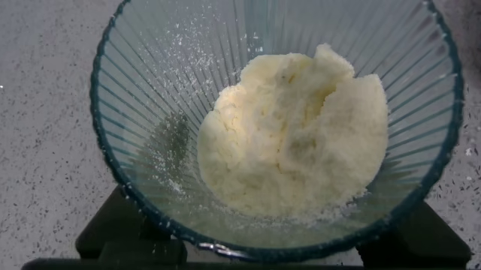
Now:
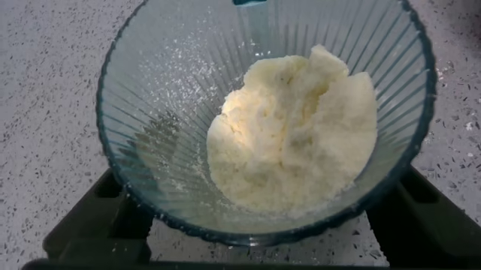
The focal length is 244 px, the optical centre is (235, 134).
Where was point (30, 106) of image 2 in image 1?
[60, 114]
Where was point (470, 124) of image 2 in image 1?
[469, 150]
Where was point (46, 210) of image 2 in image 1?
[75, 213]
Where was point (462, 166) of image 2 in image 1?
[461, 189]
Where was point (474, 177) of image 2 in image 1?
[472, 199]
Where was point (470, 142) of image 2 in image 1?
[469, 166]
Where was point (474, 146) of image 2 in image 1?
[473, 170]
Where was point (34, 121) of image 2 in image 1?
[63, 129]
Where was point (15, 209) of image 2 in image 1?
[46, 211]
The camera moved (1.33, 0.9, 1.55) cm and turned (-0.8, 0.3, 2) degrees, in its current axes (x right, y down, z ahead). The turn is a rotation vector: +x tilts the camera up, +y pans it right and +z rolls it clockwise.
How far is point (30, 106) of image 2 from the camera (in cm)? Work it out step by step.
In image 1: (60, 114)
Lens distortion: small
With the camera's turn undone = (60, 114) rotated by (0.8, -0.3, -2) degrees = (57, 117)
Shift in x = 57 − 30 = 27 px
Pixels from centre = 57 − 235 = -178 px
Depth = (focal length × move right − pixels from centre × move ahead) / shift = (244 × 1.33 − (-178) × 1.55) / 27 = (324.52 − (-275.9)) / 27 = 600.42 / 27 = 22.2 cm
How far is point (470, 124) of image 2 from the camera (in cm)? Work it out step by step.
In image 1: (469, 150)
Lens distortion: small
With the camera's turn undone = (469, 150) rotated by (0.8, -0.3, -2) degrees = (467, 138)
Shift in y = 138 − 124 = 14 px
Pixels from centre = 138 − 134 = 4 px
Depth = (focal length × move down − pixels from centre × move ahead) / shift = (244 × 0.9 − 4 × 1.55) / 14 = (219.6 − 6.2) / 14 = 213.4 / 14 = 15.2 cm
